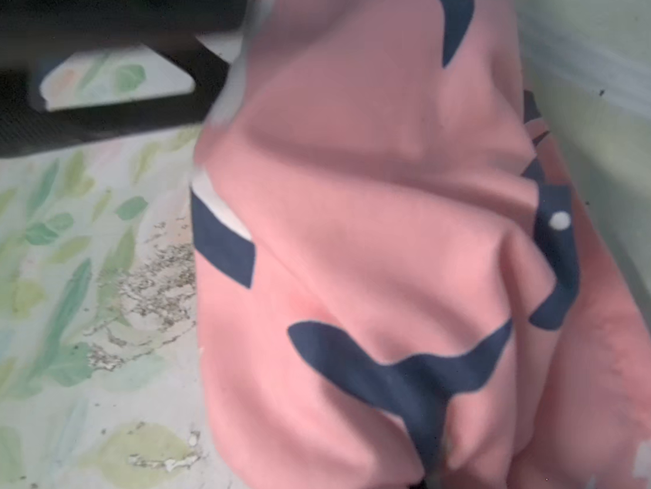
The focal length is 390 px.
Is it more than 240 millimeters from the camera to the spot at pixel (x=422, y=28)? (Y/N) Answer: N.
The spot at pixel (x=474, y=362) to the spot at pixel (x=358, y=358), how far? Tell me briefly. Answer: Approximately 23 millimeters.
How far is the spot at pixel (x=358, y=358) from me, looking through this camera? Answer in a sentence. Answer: I'd say 74 millimeters.
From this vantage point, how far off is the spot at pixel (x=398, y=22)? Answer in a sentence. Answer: That's 100 millimeters.
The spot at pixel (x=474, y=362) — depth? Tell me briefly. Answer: 75 millimeters, roughly.
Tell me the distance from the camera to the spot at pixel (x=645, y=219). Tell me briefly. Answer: 115 millimeters from the camera.
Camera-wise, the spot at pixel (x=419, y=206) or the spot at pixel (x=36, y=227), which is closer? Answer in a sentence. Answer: I'd say the spot at pixel (x=419, y=206).
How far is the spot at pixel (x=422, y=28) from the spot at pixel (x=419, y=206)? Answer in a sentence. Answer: It's about 49 millimeters.
